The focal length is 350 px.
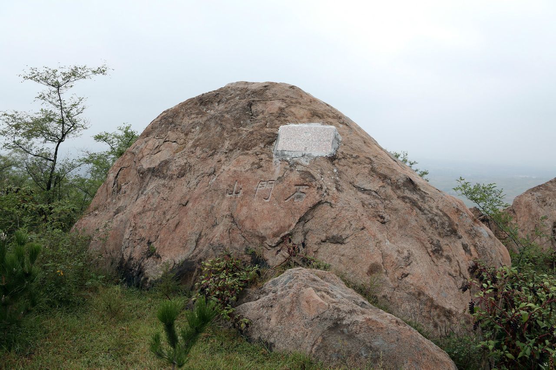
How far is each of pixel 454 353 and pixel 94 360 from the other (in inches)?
179

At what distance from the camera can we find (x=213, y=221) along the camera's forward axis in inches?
266

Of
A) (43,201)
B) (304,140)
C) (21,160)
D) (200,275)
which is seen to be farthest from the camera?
(21,160)

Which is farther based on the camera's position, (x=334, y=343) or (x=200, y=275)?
(x=200, y=275)

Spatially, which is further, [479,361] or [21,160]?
[21,160]

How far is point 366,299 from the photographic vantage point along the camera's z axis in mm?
5375

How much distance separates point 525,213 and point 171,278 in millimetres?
9086

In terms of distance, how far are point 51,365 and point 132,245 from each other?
3.03 meters

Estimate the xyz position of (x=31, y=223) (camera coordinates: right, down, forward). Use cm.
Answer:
(-557, 86, 779)

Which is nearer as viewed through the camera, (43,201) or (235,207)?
(235,207)

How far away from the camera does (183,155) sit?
780 cm

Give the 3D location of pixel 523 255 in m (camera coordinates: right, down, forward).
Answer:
(5.40, 1.56, 7.61)

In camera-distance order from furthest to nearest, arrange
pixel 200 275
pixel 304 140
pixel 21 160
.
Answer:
1. pixel 21 160
2. pixel 304 140
3. pixel 200 275

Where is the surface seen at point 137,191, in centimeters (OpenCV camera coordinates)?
(-329, 15, 809)

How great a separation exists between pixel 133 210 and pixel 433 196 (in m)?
6.11

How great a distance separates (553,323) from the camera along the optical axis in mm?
3727

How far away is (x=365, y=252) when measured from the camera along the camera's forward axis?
592 centimetres

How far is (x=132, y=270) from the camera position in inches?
266

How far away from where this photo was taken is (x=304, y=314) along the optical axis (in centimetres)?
438

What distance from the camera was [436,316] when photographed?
5.30 meters

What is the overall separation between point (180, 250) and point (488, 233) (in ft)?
19.4

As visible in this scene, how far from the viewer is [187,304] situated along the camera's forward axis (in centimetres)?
568

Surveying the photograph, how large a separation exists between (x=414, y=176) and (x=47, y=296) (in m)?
7.08
